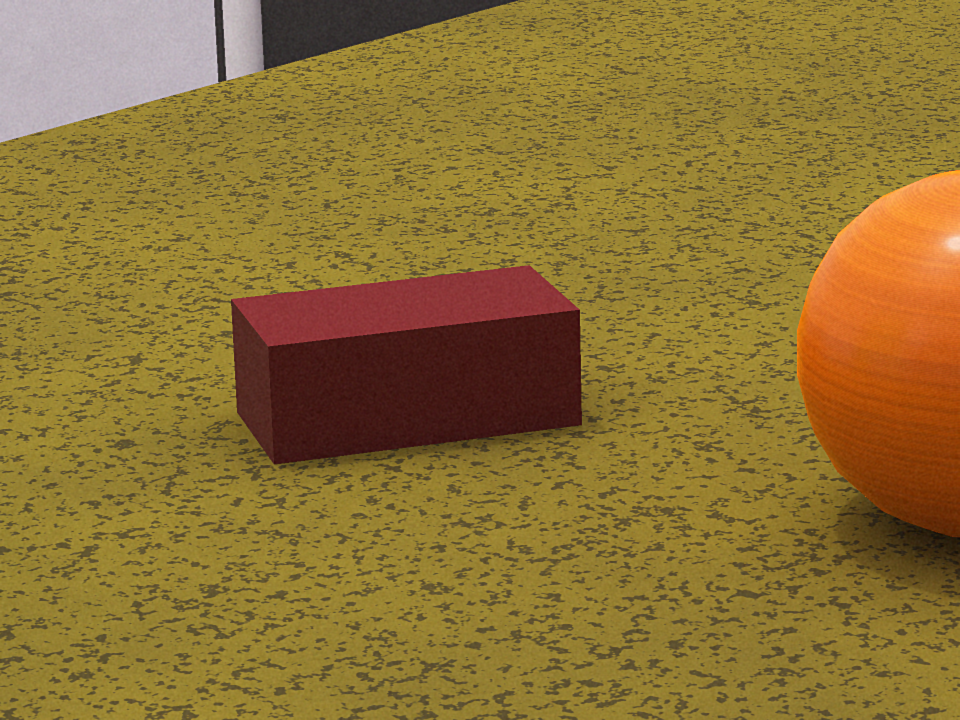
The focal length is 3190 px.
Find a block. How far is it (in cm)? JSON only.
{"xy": [406, 363], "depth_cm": 62.6}
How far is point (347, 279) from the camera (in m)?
0.741
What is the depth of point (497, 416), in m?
0.635
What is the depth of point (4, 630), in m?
0.550
